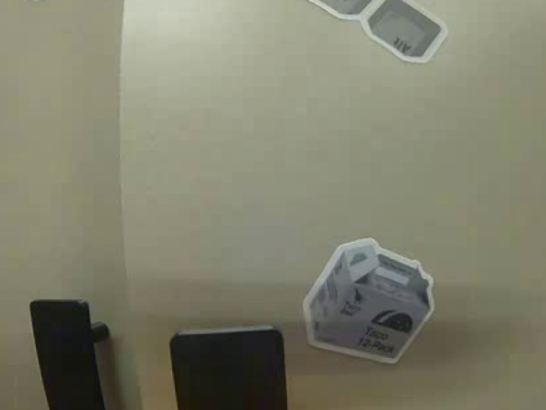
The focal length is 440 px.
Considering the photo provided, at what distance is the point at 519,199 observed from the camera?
0.172 m

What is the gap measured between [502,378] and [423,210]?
9.9 centimetres

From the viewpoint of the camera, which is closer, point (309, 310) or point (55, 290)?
point (309, 310)

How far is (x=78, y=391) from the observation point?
0.157 metres

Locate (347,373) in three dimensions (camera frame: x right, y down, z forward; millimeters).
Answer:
(33, 80, 166)

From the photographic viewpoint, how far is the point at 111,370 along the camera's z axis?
191 mm

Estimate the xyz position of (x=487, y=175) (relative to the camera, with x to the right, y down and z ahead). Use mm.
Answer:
(95, -17, 173)

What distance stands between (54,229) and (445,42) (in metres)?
0.221

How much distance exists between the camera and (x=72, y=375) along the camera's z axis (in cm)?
15.8

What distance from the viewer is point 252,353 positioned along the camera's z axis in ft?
0.408

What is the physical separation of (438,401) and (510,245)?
0.086 m

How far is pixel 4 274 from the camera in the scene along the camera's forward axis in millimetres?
200

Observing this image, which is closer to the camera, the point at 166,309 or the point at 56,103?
the point at 166,309

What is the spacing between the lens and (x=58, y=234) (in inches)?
7.85

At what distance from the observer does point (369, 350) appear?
0.167m

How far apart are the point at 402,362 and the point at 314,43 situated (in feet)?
0.537

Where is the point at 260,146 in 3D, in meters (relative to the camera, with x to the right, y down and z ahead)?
(-0.005, -0.028, 0.177)

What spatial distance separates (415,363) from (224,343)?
9.2cm

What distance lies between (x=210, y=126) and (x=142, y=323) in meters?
0.100

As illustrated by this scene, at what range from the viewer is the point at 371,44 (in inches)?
7.10
